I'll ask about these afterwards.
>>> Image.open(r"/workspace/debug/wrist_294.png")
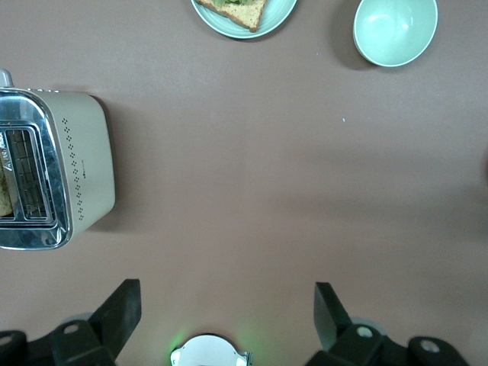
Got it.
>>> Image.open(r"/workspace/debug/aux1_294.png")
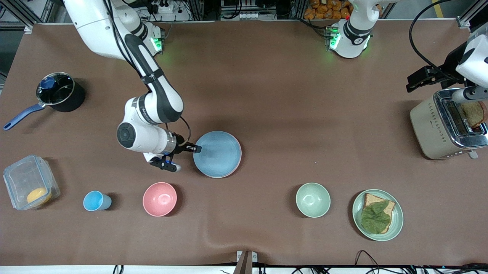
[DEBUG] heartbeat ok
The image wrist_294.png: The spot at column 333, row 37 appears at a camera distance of 21.2 inches.
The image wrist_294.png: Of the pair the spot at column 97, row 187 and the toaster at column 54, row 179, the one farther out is the spot at column 97, row 187.
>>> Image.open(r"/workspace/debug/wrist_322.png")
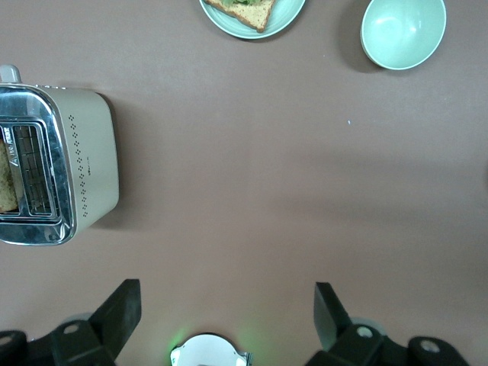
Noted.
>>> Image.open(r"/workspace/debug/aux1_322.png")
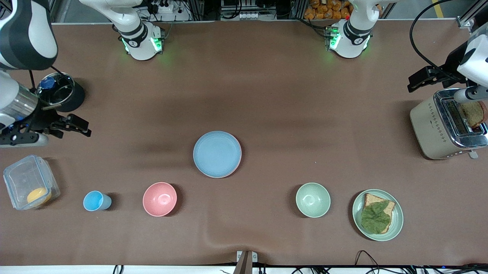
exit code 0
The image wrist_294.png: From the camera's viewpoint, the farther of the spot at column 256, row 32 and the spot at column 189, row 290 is the spot at column 189, row 290.
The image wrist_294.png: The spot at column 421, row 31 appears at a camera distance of 19.7 inches.
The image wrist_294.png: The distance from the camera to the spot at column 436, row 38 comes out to 21.1 inches.
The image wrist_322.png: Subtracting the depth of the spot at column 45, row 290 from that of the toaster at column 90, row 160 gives -8.0 inches.
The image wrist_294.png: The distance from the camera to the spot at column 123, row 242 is 25.9 inches.
